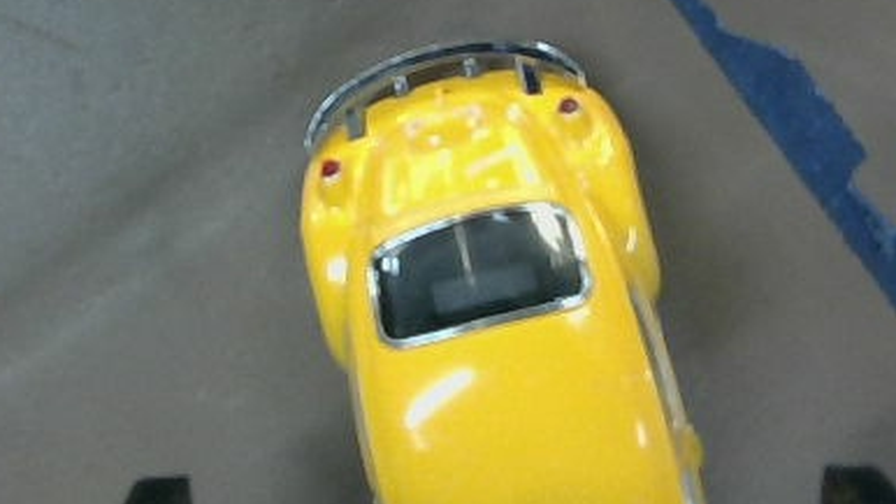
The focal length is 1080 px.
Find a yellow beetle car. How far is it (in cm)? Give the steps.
Location: (479, 252)
Endpoints: (357, 415), (661, 342)
Size in pixels = √((661 - 357)² + (415 - 342)²) = 313 px
Real size ≈ 4.1 cm
Distance = focal length × real size / size in pixels = 1080 × 4.1 / 313 = 14.1 cm
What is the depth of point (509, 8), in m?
0.17
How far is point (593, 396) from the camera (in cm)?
13.0
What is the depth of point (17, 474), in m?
0.18
